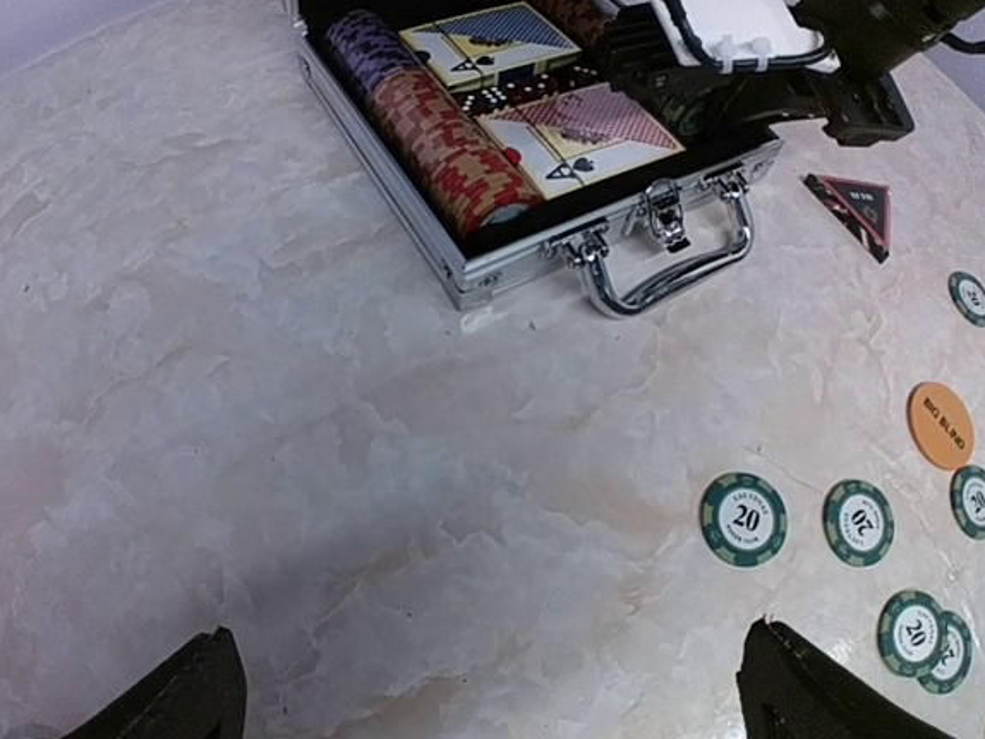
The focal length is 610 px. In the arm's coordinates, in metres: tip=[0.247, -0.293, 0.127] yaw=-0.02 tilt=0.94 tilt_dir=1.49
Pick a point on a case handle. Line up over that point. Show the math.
Case handle: at (586, 256)
Going straight down, the gripper lands at: (464, 666)
Gap right in the picture ≈ 0.051 m
Gap up in the picture ≈ 0.159 m
Picture right, in the arm's axes = (cos(yaw), sin(yaw)) = (cos(-0.02), sin(-0.02)) = (1.000, -0.020)
Picture up, in the arm's axes = (-sin(yaw), cos(yaw)) = (0.020, 1.000)
Move = gap right · picture right + gap up · picture up = 0.051 · (1.000, -0.020) + 0.159 · (0.020, 1.000) = (0.054, 0.158) m
New position = tip + move = (0.247, -0.293) + (0.054, 0.158) = (0.301, -0.135) m
Distance to move = √(0.054² + 0.158²) = 0.167 m
Lined up before the move (within 0.02 m)? 0.167 ≥ 0.02, so no
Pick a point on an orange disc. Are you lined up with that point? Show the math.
Orange disc: at (939, 420)
Going straight down, the gripper lands at: (464, 666)
Gap right in the picture ≈ 0.245 m
Gap up in the picture ≈ 0.091 m
Picture right, in the arm's axes = (cos(yaw), sin(yaw)) = (cos(-0.02), sin(-0.02)) = (1.000, -0.020)
Picture up, in the arm's axes = (-sin(yaw), cos(yaw)) = (0.020, 1.000)
Move = gap right · picture right + gap up · picture up = 0.245 · (1.000, -0.020) + 0.091 · (0.020, 1.000) = (0.247, 0.086) m
New position = tip + move = (0.247, -0.293) + (0.247, 0.086) = (0.494, -0.207) m
Distance to move = √(0.247² + 0.086²) = 0.262 m
Lined up (within 0.02 m)? 0.262 ≥ 0.02, so no
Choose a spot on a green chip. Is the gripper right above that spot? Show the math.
Green chip: at (745, 527)
Going straight down, the gripper lands at: (464, 666)
Gap right in the picture ≈ 0.115 m
Gap up in the picture ≈ 0.047 m
Picture right, in the arm's axes = (cos(yaw), sin(yaw)) = (cos(-0.02), sin(-0.02)) = (1.000, -0.020)
Picture up, in the arm's axes = (-sin(yaw), cos(yaw)) = (0.020, 1.000)
Move = gap right · picture right + gap up · picture up = 0.115 · (1.000, -0.020) + 0.047 · (0.020, 1.000) = (0.116, 0.045) m
New position = tip + move = (0.247, -0.293) + (0.116, 0.045) = (0.363, -0.248) m
Distance to move = √(0.116² + 0.045²) = 0.124 m
Lined up (within 0.02 m)? 0.124 ≥ 0.02, so no
